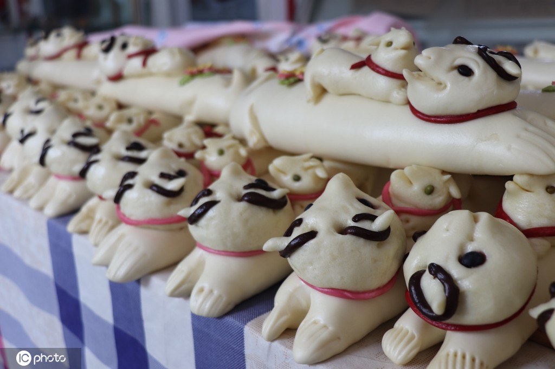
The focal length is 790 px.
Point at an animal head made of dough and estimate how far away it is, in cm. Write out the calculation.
Pixel: (344, 239)
Endpoints: (266, 242), (405, 239)
Span in pixels = sqrt((405 - 266)**2 + (242 - 239)**2) = 139 px
True span ~ 9.4 cm
Depth = focal length * true span / span in pixels = 790 * 9.4 / 139 = 53.4 cm
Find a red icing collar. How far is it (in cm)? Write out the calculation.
Pixel: (463, 325)
Endpoints: (409, 306), (517, 316)
Span in pixels = sqrt((517 - 409)**2 + (316 - 306)**2) = 108 px
True span ~ 6.9 cm
Depth = focal length * true span / span in pixels = 790 * 6.9 / 108 = 50.5 cm
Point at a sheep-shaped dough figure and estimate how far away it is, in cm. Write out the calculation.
Pixel: (339, 273)
Endpoints: (305, 363), (365, 194)
Span in pixels = sqrt((365 - 305)**2 + (363 - 194)**2) = 179 px
True span ~ 12.2 cm
Depth = focal length * true span / span in pixels = 790 * 12.2 / 179 = 53.8 cm
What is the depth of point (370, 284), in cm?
54.3
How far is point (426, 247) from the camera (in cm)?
51.2
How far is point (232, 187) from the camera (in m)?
0.617
